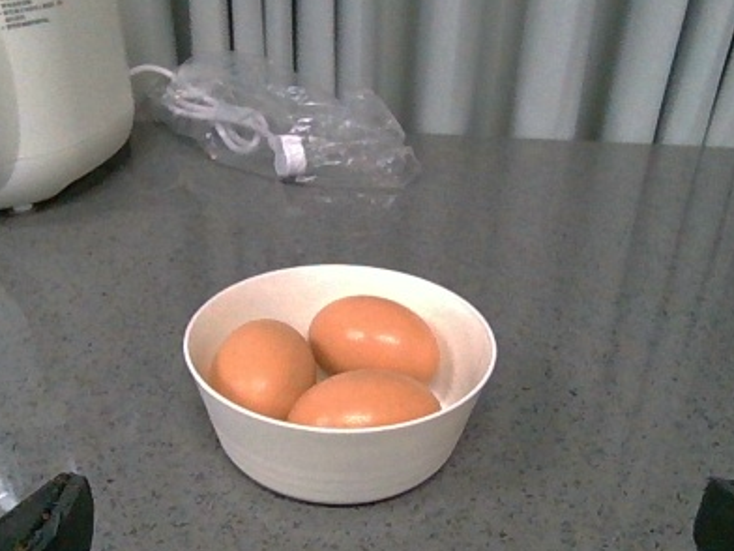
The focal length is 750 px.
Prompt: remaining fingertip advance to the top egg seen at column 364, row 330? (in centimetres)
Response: Approx. 19.0 centimetres.

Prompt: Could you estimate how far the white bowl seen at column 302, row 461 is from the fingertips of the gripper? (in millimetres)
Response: Around 155 millimetres to the white bowl seen at column 302, row 461.

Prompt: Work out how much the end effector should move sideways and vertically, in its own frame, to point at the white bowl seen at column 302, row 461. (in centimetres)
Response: The alignment correction needed for the white bowl seen at column 302, row 461 in the end effector's frame is 1.5 centimetres left and 9.5 centimetres down.

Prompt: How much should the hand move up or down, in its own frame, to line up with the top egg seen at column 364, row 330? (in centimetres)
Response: The up/down move of the end effector in its own frame that lines it up with the top egg seen at column 364, row 330 is 8.3 centimetres down.

